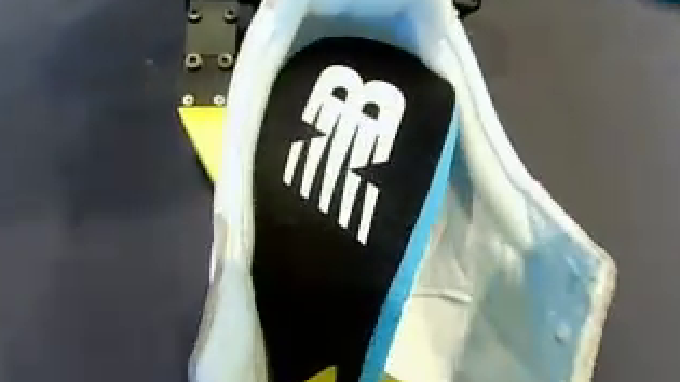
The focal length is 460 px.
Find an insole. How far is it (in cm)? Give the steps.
Pixel: (357, 137)
Opposite edges: (255, 200), (427, 243)
Apparent span = sqrt((427 - 255)**2 + (243 - 200)**2) = 177 px
Physical span ~ 4.6 cm
Depth = focal length * physical span / apparent span = 460 * 4.6 / 177 = 12.0 cm
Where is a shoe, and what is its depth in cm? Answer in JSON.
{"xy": [391, 242], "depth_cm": 11.2}
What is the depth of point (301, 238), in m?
0.115
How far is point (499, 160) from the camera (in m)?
0.120
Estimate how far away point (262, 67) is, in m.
0.118
